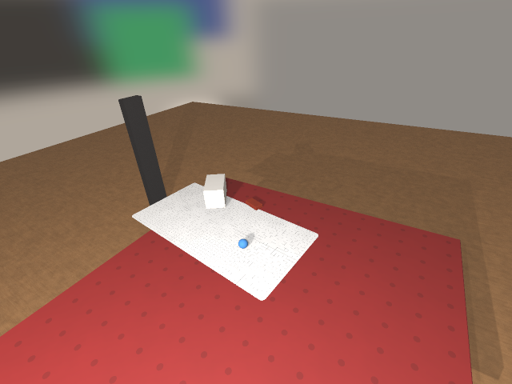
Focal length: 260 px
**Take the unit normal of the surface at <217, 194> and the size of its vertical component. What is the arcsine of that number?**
1°

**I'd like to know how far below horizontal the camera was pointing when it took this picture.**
31°

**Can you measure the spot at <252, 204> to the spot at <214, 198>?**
12.7 centimeters

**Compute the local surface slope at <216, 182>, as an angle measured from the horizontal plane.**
0°

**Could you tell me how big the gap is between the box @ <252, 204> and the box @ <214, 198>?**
6.9 centimeters

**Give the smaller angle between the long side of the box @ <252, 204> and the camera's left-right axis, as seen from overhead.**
50°

